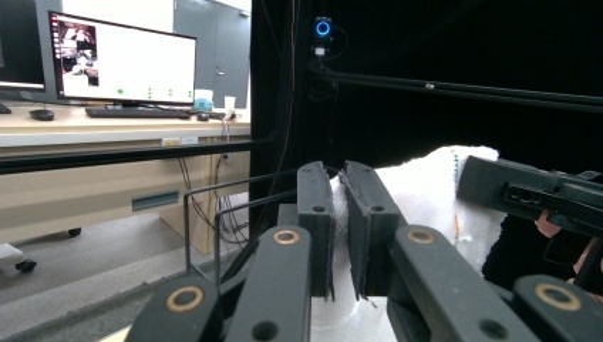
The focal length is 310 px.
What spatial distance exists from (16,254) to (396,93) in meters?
1.80

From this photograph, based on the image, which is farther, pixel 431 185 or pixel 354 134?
pixel 354 134

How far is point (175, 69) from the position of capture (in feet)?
5.30

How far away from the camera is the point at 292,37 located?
128.1 cm

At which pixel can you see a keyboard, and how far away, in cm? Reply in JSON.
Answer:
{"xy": [137, 113], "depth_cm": 143.5}

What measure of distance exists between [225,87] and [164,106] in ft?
12.00

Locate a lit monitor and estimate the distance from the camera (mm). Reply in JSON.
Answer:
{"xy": [124, 60], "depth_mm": 1466}

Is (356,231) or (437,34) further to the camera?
(437,34)

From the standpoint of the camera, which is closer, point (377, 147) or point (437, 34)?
point (437, 34)

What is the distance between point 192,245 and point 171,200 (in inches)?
16.70

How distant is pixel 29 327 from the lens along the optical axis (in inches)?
45.26

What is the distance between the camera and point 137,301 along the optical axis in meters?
1.33

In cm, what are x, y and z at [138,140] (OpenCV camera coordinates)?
(-68.2, -12.9, 128.4)

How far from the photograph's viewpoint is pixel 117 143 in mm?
1229

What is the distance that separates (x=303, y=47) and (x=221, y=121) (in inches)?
22.48

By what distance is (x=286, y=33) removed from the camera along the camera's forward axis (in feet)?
4.23

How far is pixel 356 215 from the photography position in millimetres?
72

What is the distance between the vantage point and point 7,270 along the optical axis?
4.653 feet

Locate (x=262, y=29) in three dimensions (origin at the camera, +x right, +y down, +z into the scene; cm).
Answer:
(-15.9, -56.8, 123.2)
